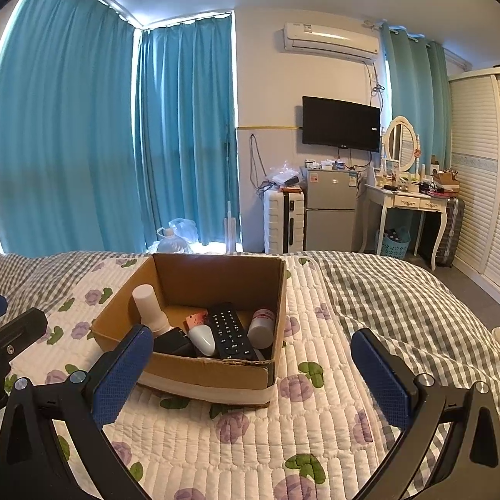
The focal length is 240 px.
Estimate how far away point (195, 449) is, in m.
0.208
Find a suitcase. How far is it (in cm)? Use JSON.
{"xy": [284, 221], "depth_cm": 176.4}
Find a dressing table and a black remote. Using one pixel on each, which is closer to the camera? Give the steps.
Dressing table: pixel (407, 204), depth ≈ 160.5 cm
Black remote: pixel (230, 333), depth ≈ 31.2 cm
Comparison: 31.2 < 160.5
Closer to the camera: black remote
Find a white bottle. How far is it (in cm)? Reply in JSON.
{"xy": [150, 308], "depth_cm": 30.8}
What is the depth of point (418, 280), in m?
0.454
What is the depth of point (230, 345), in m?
0.289
